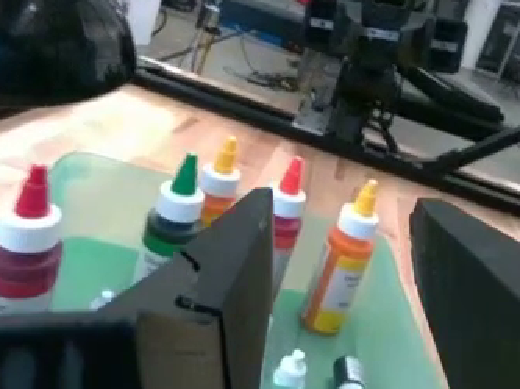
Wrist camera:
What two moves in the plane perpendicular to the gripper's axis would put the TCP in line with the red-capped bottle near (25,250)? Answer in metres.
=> left: 0.139 m, then down: 0.079 m
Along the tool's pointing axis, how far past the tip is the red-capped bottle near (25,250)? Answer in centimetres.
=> 10.3 cm
